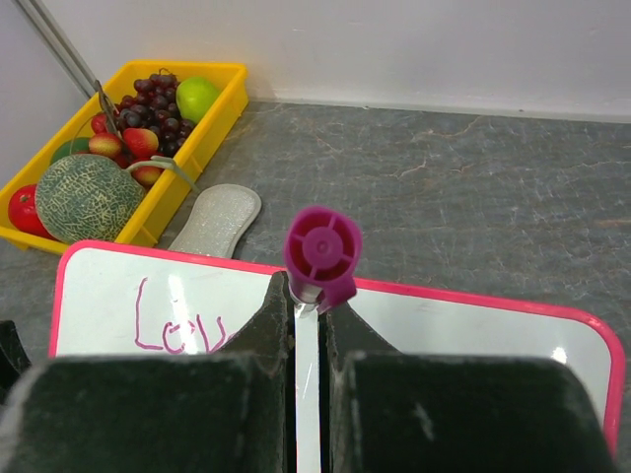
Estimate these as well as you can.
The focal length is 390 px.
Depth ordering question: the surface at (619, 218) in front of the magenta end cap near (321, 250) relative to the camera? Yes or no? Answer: no
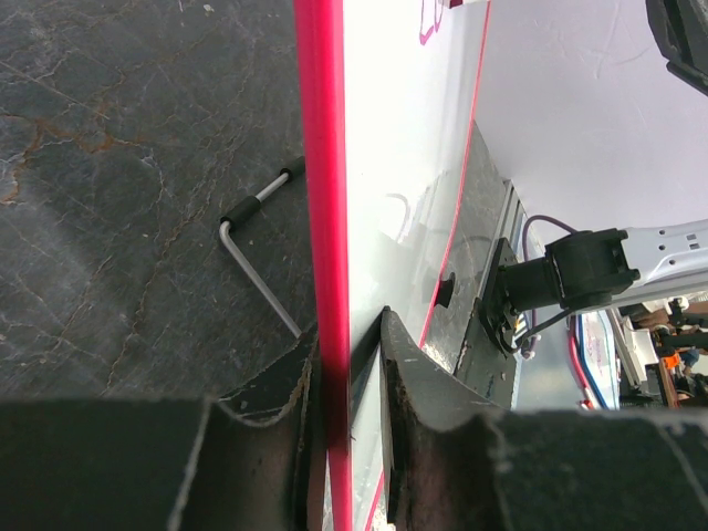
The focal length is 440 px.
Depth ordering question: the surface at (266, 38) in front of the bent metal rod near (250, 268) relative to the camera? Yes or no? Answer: no
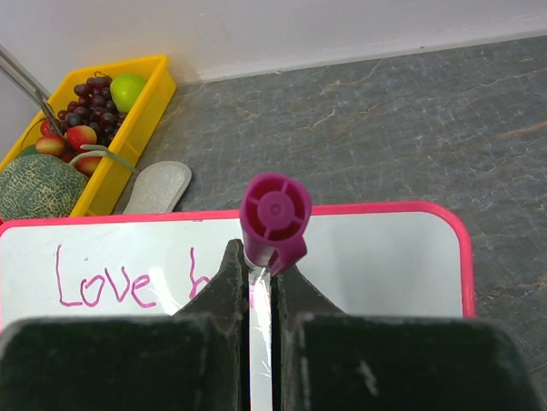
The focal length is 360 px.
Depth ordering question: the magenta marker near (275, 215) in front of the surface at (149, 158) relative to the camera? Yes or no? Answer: yes
